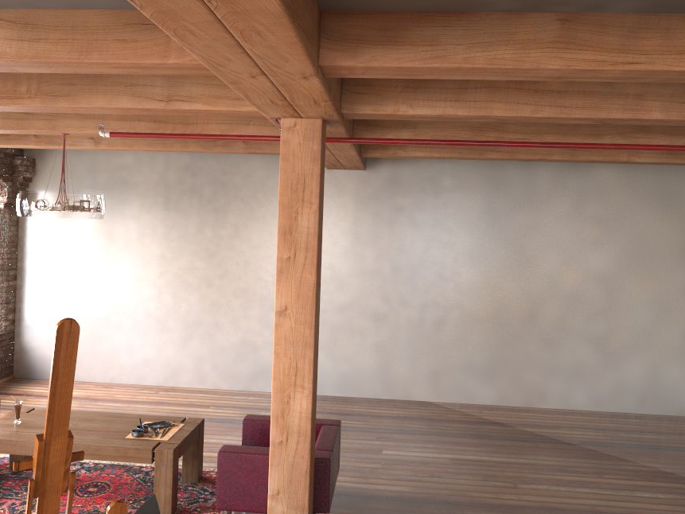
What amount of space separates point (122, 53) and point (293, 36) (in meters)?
1.20

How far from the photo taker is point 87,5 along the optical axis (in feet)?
11.2

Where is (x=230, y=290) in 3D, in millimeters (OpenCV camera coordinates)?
(-1550, 454, 9742)

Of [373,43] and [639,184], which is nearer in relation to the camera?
[373,43]

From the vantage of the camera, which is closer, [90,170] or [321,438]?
[321,438]

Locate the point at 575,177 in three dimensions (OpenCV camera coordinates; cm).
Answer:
(308, -105, 934)

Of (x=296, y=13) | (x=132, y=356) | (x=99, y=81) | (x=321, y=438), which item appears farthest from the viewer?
(x=132, y=356)

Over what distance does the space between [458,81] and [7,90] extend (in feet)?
10.7

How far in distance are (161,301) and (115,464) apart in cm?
343

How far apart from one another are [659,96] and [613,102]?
300 millimetres

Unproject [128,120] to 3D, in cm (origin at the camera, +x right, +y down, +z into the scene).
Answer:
(-199, -127, 647)

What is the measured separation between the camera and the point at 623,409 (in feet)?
31.0

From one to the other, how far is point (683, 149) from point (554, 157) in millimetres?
2147

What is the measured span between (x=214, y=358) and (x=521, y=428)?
415 centimetres

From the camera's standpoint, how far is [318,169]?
490cm

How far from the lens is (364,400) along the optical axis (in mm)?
9525

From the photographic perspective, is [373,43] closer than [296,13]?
No

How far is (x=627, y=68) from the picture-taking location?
3308 millimetres

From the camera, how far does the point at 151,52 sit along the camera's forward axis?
11.4 feet

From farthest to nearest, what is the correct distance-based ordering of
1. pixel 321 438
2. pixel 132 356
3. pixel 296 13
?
pixel 132 356
pixel 321 438
pixel 296 13

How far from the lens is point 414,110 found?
4.83 meters

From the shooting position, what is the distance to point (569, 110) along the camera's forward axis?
4.76 metres

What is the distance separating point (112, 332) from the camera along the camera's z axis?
9895mm
